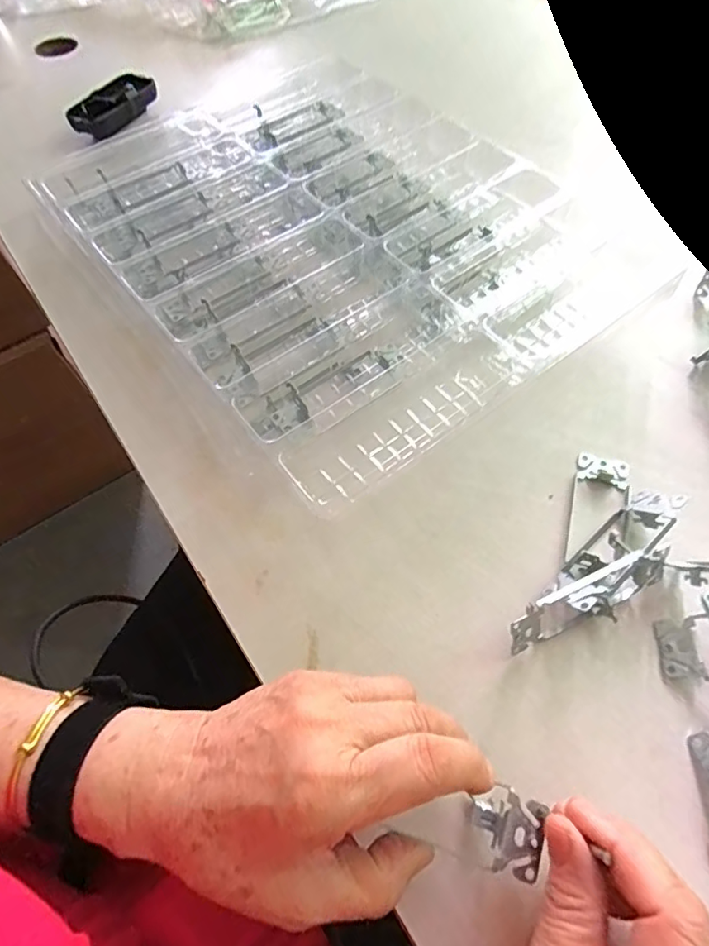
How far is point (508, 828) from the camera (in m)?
0.237
